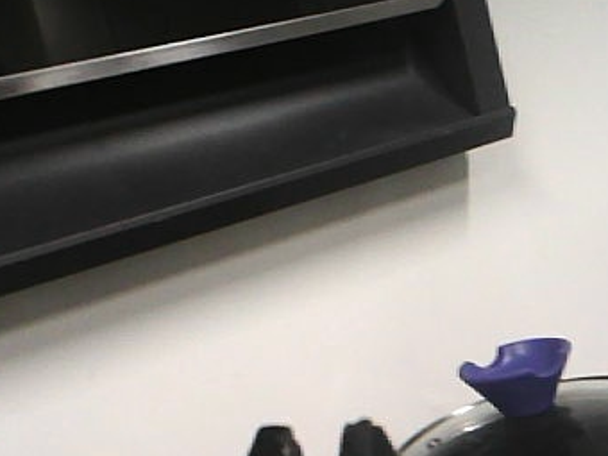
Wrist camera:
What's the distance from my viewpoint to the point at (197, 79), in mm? 630 mm
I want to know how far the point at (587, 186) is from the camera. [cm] 82.6 cm
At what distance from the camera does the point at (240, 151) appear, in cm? 63.3 cm
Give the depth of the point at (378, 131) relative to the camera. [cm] 68.3 cm
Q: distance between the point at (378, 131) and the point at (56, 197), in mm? 249 mm
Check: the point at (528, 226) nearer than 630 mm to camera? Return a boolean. false
